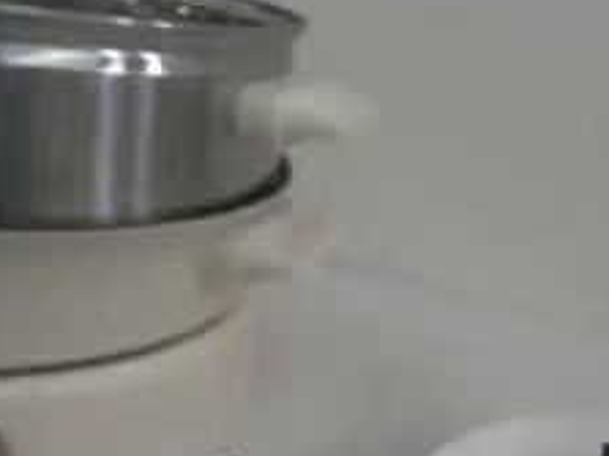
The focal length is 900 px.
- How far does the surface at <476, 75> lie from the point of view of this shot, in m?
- 0.672 metres
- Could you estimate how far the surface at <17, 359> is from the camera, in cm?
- 30.1 centimetres
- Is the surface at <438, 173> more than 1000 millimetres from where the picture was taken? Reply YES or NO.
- NO
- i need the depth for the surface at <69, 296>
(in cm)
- 30.1 centimetres
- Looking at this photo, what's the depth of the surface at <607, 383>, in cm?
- 64.9 centimetres
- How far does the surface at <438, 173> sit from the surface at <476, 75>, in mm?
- 80 millimetres
